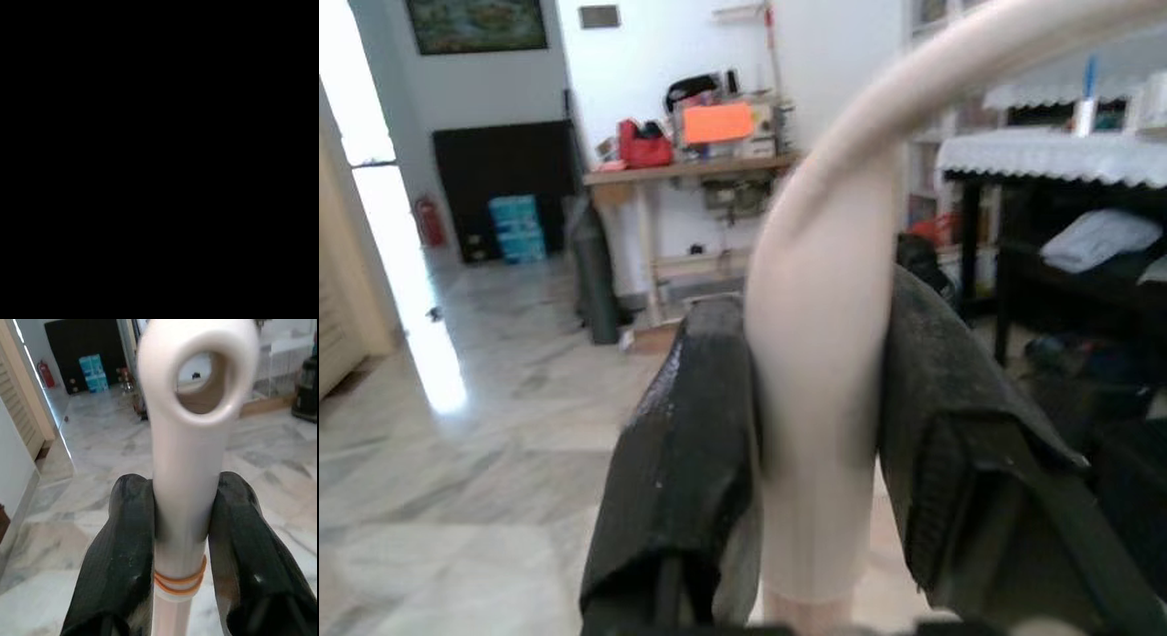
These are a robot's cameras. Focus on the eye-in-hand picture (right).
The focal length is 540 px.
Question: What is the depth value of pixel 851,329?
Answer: 7.1 cm

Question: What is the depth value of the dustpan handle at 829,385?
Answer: 7.5 cm

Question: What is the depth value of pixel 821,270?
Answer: 6.7 cm

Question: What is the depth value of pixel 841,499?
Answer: 8.7 cm

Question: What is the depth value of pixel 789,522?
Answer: 9.0 cm

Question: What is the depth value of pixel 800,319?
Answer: 7.0 cm

